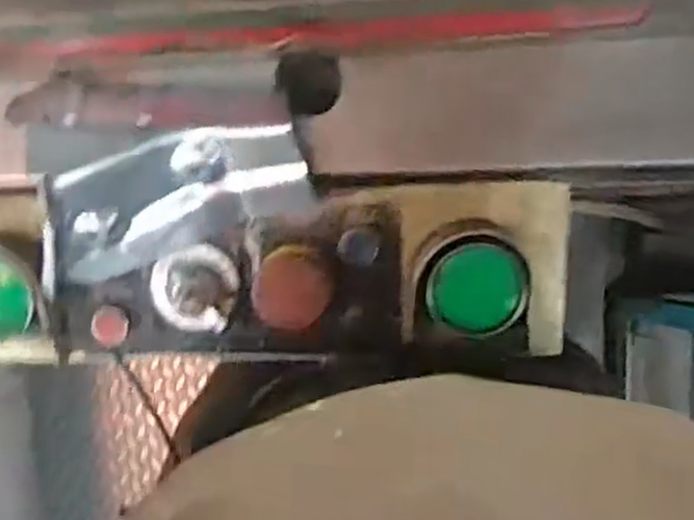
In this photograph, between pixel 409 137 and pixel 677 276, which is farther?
pixel 677 276

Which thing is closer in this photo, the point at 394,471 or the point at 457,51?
the point at 394,471

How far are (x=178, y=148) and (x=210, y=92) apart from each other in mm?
49

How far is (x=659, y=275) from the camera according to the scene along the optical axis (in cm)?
116.4

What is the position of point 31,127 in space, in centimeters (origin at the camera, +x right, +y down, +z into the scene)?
(-21.1, -8.8, 53.3)

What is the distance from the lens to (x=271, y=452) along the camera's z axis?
0.307 meters

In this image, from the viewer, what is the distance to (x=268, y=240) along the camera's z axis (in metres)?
0.612

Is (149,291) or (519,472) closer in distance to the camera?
(519,472)

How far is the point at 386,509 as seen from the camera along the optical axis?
29.3 cm

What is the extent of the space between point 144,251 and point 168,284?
1.23 inches

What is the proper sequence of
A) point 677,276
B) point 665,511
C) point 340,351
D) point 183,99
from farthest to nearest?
point 677,276 > point 340,351 > point 183,99 > point 665,511

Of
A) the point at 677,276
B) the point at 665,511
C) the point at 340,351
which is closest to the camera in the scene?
the point at 665,511

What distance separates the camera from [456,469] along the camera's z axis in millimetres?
305

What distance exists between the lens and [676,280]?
1.133 meters

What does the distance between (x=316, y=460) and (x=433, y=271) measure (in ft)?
0.959

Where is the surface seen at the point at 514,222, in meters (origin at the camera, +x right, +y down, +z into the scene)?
(0.120, -0.027, 0.589)

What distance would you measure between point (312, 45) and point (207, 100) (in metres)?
0.097

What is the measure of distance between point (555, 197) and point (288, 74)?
208 mm

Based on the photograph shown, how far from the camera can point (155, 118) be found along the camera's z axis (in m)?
0.567

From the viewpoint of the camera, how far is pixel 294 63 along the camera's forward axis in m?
0.578

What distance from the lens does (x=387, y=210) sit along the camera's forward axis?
0.604 meters

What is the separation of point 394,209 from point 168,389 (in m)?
0.377

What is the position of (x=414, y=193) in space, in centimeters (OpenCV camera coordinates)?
(4.9, -4.8, 59.7)
